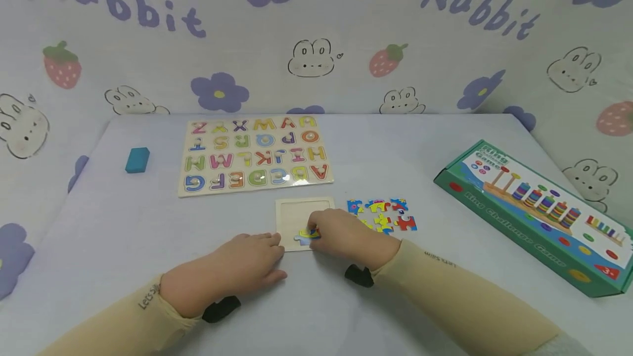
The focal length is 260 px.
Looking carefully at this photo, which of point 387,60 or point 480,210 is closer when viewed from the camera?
point 480,210

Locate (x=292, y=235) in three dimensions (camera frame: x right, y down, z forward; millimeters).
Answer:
(-33, 112, 446)

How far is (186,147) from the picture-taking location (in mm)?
549

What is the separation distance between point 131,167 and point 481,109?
855mm

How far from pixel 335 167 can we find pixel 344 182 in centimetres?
4.3

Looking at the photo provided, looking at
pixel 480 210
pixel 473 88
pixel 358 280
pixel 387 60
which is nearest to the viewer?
pixel 358 280

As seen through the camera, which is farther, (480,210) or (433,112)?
(433,112)

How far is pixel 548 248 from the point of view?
16.67 inches

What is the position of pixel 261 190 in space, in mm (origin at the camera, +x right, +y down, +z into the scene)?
(-96, 27, 495)

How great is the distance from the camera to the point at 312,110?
0.639 meters

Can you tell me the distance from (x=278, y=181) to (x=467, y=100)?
0.529 m

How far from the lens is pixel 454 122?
2.173 feet

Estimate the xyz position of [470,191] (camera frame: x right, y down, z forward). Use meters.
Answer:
(0.300, 0.030, 0.484)

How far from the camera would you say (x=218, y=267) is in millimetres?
293

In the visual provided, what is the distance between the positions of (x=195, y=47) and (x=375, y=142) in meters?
0.426

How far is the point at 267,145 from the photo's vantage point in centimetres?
56.2

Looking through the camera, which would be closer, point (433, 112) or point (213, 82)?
point (213, 82)

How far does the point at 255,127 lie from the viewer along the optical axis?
1.956 ft

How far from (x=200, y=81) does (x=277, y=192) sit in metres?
0.314

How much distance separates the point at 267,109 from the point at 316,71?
154 millimetres

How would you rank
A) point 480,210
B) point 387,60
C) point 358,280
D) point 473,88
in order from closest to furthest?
point 358,280, point 480,210, point 387,60, point 473,88

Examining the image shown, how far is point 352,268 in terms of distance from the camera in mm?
397

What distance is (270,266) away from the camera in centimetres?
34.4
